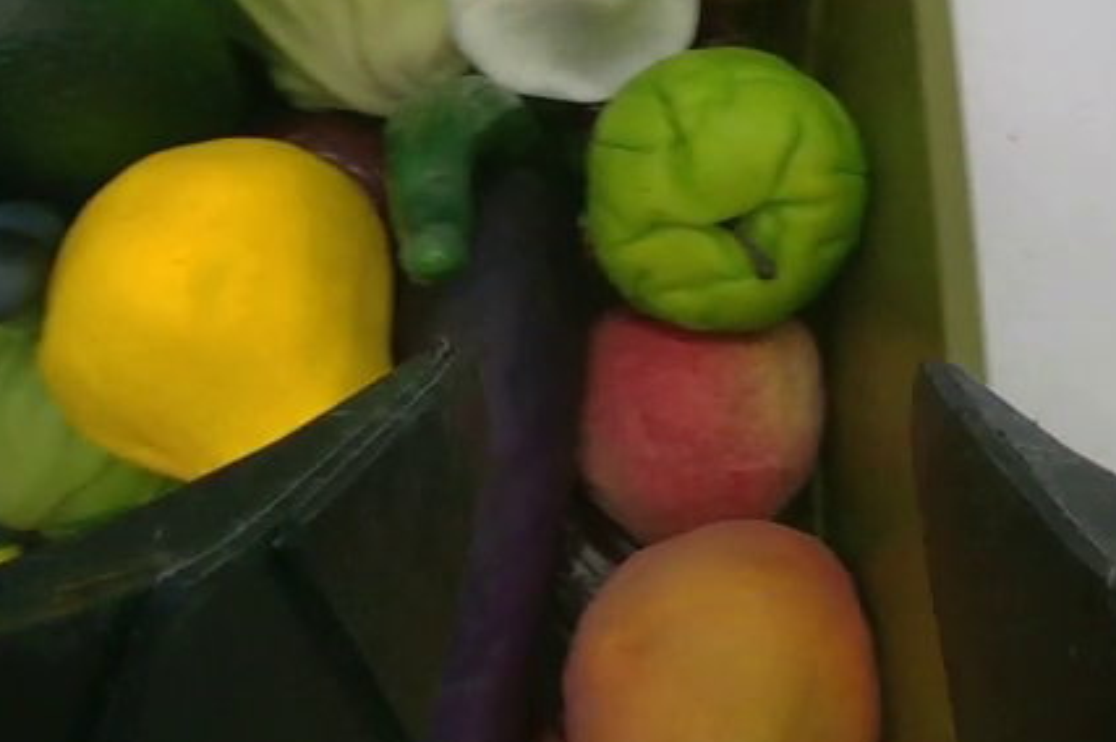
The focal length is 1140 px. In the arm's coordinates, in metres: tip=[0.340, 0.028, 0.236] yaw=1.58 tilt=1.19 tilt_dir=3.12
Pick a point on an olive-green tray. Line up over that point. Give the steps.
Olive-green tray: pixel (900, 3)
Where the gripper would land: (670, 480)
Offset right in the image ≈ 0.047 m
Offset up in the image ≈ 0.098 m
Image right, in the arm's axes = (cos(yaw), sin(yaw)) = (cos(1.58), sin(1.58)) = (-0.009, 1.000)
Image up, in the arm's axes = (-sin(yaw), cos(yaw)) = (-1.000, -0.009)
Move = offset right * image right + offset up * image up = 0.047 * (-0.009, 1.000) + 0.098 * (-1.000, -0.009) = (-0.098, 0.046) m
Target = tip + move = (0.340, 0.028) + (-0.098, 0.046) = (0.242, 0.074) m
Distance to move = sqrt((-0.098)^2 + 0.046^2) = 0.108 m
Lined up before the move (within 0.02 m)? 0.108 >= 0.02, so no
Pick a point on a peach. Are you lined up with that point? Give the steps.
Peach: pixel (717, 683)
Where the gripper would land: (670, 480)
Offset right in the image ≈ 0.011 m
Offset up in the image ≈ -0.044 m
Image right, in the arm's axes = (cos(yaw), sin(yaw)) = (cos(1.58), sin(1.58)) = (-0.009, 1.000)
Image up, in the arm's axes = (-sin(yaw), cos(yaw)) = (-1.000, -0.009)
Move = offset right * image right + offset up * image up = 0.011 * (-0.009, 1.000) + (-0.044) * (-1.000, -0.009) = (0.044, 0.011) m
Target = tip + move = (0.340, 0.028) + (0.044, 0.011) = (0.384, 0.039) m
Distance to move = sqrt(0.044^2 + 0.011^2) = 0.045 m
Lined up (within 0.02 m)? 0.045 >= 0.02, so no
